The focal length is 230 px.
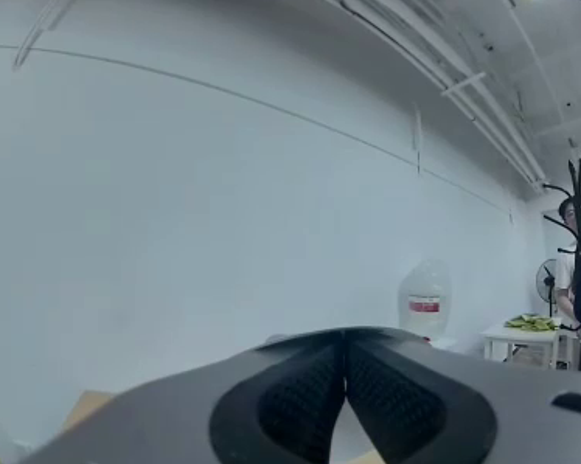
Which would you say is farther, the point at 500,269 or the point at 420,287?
the point at 500,269

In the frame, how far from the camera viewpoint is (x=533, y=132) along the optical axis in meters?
2.41

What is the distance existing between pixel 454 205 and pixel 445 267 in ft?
2.96

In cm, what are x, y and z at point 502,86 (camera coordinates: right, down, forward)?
(263.3, -187.7, 188.9)

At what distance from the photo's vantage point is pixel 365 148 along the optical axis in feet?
4.67

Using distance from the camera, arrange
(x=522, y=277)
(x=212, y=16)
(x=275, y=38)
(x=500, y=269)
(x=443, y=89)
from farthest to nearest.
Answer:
(x=522, y=277) → (x=500, y=269) → (x=443, y=89) → (x=275, y=38) → (x=212, y=16)

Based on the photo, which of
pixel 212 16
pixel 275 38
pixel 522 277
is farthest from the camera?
pixel 522 277

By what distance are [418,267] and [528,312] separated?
141.96 inches

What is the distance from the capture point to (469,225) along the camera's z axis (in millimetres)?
1913

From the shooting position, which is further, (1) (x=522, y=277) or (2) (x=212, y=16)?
(1) (x=522, y=277)

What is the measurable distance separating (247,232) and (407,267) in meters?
1.08

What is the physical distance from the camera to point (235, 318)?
1000 mm

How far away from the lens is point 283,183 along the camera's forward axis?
3.816 feet

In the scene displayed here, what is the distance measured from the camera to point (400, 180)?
60.01 inches

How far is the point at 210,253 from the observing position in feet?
3.26

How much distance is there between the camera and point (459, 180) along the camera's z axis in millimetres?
1926

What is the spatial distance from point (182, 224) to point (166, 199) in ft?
0.40

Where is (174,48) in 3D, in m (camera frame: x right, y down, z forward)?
(-0.639, -0.916, 0.983)

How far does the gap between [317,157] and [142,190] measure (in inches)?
34.44

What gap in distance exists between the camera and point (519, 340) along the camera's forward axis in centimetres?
120.3

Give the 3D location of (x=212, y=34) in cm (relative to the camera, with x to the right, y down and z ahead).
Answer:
(-49.2, -108.7, 107.0)

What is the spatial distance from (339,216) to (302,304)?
514 millimetres

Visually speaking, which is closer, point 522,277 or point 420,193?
point 420,193
